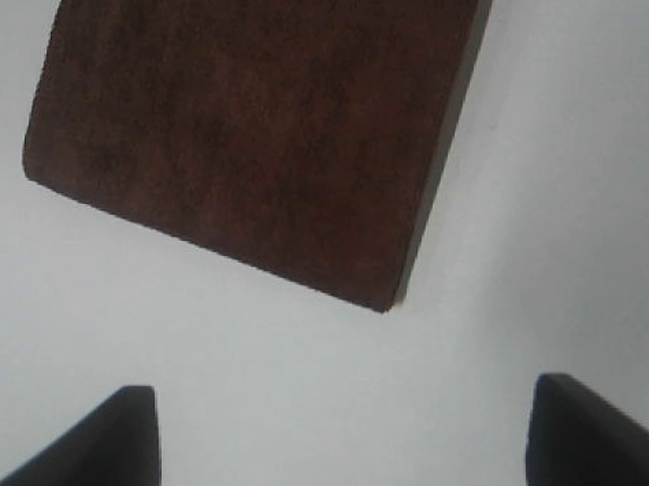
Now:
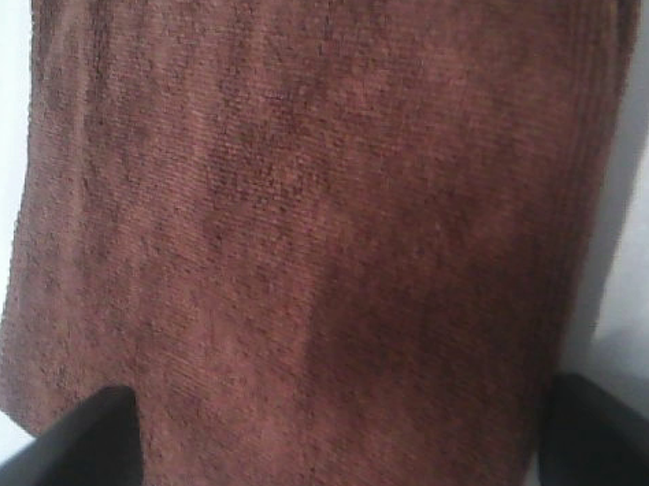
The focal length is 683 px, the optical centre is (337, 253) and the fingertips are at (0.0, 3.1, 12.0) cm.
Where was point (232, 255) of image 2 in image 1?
[255, 9]
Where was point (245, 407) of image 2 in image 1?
[259, 115]
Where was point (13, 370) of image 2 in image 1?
[43, 138]
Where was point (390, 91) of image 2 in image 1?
out of view
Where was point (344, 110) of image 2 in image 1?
out of view
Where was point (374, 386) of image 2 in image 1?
[358, 73]
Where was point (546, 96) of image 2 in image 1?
out of view
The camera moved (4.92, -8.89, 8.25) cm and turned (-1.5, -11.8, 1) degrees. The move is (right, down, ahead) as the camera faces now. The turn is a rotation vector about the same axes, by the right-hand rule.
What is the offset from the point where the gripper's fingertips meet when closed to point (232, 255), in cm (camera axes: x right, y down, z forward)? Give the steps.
Same point in image 1: (255, 9)
Lens distortion: small
Corrected for the turn = (255, 9) rotated by (1.5, 11.8, -1) degrees = (392, -10)
Parallax in y = -10 - 255 = -265 px
Pixels from centre = -10 - 253 = -263 px
Depth = (focal length * move down - pixels from centre * move ahead) / parallax = (683 * (-8.89) - (-263) * 8.25) / (-265) = (-6071.87 - (-2169.75)) / (-265) = -3902.12 / (-265) = 14.7 cm
Right of the camera = (x - centre x) * depth / focal length = (232 - 337) * 14.7 / 683 = -2.3 cm
Down from the camera = (y - centre y) * depth / focal length = (255 - 253) * 14.7 / 683 = 0.0 cm
From the fingertips = (right, down, depth) - fingertips = (-2.3, 0.0, 14.7) - (0.0, 3.1, 12.0) = (-2.3, -3.1, 2.7) cm
Between the fingers? no
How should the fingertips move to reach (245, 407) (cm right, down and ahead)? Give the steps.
Same point in image 1: (259, 115)
Lens distortion: small
Corrected for the turn = (259, 115) rotated by (1.5, 11.8, -1) degrees = (398, 97)
Parallax in y = 97 - 407 = -310 px
Pixels from centre = 97 - 253 = -156 px
Depth = (focal length * move down - pixels from centre * move ahead) / parallax = (683 * (-8.89) - (-156) * 8.25) / (-310) = (-6071.87 - (-1287)) / (-310) = -4784.87 / (-310) = 15.4 cm
Right of the camera = (x - centre x) * depth / focal length = (245 - 337) * 15.4 / 683 = -2.1 cm
Down from the camera = (y - centre y) * depth / focal length = (407 - 253) * 15.4 / 683 = 3.5 cm
From the fingertips = (right, down, depth) - fingertips = (-2.1, 3.5, 15.4) - (0.0, 3.1, 12.0) = (-2.1, 0.4, 3.4) cm
Between the fingers? no
